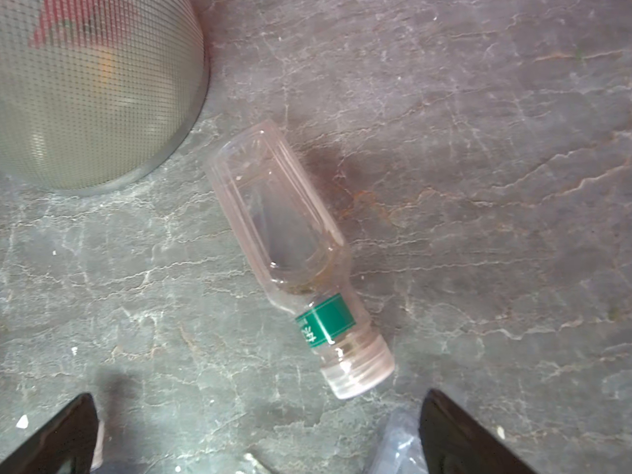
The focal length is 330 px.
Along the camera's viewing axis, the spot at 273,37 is 0.297 meters out.
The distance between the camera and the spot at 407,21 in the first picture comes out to 0.299 meters.
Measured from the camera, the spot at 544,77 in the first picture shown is 0.285 meters away.
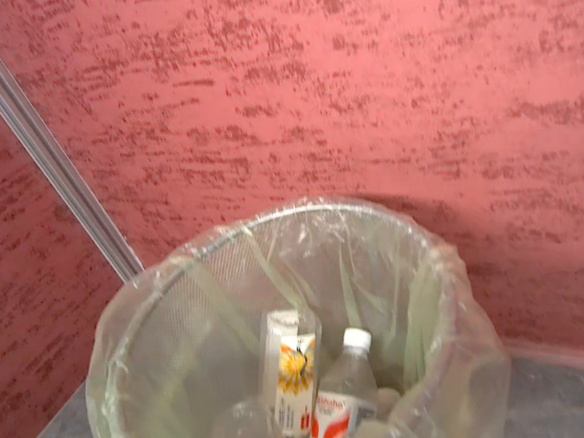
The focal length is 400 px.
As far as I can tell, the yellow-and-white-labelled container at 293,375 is 0.405 meters from the camera.
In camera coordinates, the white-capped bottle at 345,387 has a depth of 0.422 meters.
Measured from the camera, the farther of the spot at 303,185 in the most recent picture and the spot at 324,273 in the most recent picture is the spot at 303,185 in the most recent picture.
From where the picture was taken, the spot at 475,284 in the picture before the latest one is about 0.247 meters away.
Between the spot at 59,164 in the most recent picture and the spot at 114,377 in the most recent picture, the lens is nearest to the spot at 114,377 in the most recent picture.
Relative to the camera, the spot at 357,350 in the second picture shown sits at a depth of 0.450 meters.
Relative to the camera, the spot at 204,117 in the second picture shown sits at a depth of 0.529 meters.
